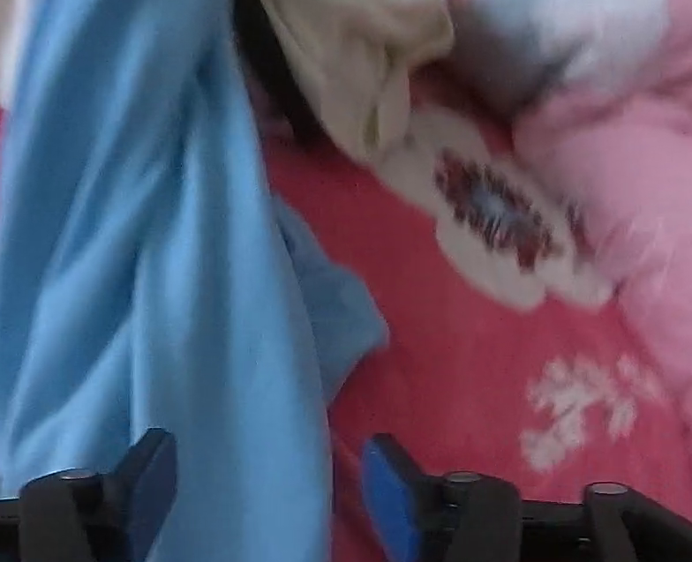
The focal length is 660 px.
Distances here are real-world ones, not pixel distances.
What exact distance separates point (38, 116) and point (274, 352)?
0.133m

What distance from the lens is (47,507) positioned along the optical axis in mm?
83

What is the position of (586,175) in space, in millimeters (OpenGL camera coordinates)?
(202, 88, -525)

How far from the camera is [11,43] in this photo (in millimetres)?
324

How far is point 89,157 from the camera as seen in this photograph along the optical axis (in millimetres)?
250

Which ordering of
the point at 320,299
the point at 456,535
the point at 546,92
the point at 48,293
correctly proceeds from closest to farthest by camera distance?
the point at 456,535 < the point at 48,293 < the point at 320,299 < the point at 546,92

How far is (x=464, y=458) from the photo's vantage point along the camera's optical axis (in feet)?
1.088

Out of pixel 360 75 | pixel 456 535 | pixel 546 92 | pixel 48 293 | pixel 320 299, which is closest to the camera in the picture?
pixel 456 535

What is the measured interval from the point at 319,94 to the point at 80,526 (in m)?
0.331

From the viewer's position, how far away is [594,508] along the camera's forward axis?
8.9cm

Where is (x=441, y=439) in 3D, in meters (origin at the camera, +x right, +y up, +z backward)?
(0.050, -0.081, -0.332)

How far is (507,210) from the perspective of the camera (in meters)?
0.541

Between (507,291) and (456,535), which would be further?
(507,291)

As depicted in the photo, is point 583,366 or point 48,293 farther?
point 583,366

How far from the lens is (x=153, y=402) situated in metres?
0.225

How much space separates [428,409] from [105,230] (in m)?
0.189

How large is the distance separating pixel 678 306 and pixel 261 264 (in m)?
0.315

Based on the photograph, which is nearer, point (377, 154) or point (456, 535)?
point (456, 535)

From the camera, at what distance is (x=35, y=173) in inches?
9.38

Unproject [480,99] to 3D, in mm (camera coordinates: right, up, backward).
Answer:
(139, 183, -650)

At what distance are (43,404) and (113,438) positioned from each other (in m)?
0.029

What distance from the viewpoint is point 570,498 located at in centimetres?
34.5

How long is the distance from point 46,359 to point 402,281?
234 millimetres
